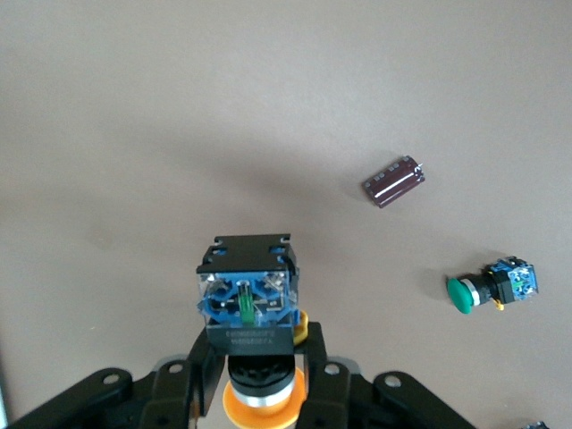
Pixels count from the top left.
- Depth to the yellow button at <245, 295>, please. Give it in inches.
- about 5.0 in
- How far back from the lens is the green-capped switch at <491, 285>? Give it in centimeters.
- about 35.2 cm
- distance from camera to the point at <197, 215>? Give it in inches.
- about 14.5 in
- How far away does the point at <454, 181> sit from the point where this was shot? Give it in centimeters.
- about 35.1 cm
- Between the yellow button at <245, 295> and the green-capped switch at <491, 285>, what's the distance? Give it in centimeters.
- about 32.0 cm
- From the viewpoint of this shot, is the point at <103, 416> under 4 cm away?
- nope
